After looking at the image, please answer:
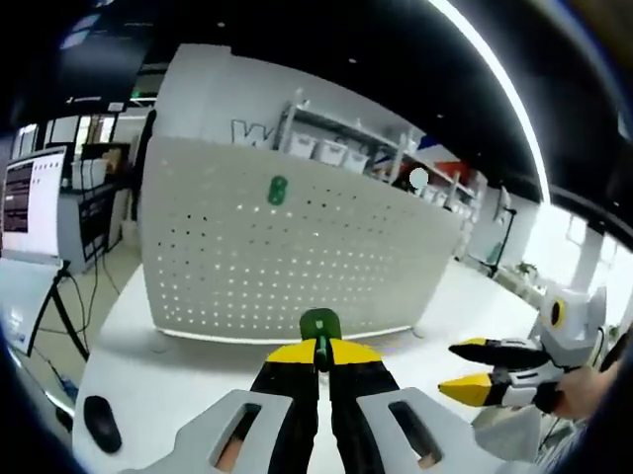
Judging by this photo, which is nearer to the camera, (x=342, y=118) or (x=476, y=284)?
(x=476, y=284)

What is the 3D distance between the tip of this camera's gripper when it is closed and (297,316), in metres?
0.30

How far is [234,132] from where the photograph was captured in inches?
90.23

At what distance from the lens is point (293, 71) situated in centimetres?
217.9

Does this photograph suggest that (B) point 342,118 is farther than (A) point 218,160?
Yes

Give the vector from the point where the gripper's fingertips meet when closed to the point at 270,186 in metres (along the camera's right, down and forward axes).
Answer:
(-0.069, -0.133, 0.172)

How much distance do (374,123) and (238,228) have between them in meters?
3.30

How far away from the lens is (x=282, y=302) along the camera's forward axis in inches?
15.02

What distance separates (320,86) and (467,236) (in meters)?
3.93

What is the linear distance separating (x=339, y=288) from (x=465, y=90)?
2978mm

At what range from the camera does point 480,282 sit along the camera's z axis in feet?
4.08

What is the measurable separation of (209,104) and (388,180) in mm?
2603

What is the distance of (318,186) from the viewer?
1.057ft

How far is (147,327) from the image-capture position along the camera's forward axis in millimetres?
309

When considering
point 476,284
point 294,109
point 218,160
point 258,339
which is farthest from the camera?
point 294,109

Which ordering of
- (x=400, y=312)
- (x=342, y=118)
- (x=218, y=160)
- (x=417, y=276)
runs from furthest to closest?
(x=342, y=118) > (x=400, y=312) > (x=417, y=276) > (x=218, y=160)

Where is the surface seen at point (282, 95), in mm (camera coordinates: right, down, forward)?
(-497, -1973, 2293)

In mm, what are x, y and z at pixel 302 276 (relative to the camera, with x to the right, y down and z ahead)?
(-31, 63, 375)

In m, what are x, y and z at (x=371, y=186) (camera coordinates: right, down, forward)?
(0.091, -0.098, 0.352)

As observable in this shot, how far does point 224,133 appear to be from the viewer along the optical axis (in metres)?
2.24

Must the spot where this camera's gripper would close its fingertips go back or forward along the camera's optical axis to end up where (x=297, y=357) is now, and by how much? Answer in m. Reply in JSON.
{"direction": "back", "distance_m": 0.041}

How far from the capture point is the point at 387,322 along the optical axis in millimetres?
524

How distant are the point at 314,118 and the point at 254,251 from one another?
229.7cm

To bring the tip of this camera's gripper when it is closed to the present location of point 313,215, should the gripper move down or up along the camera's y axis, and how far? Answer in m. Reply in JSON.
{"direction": "up", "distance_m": 0.093}

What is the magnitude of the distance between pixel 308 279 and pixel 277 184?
0.18 meters

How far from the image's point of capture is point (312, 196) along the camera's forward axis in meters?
0.32

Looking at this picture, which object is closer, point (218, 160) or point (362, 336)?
point (218, 160)
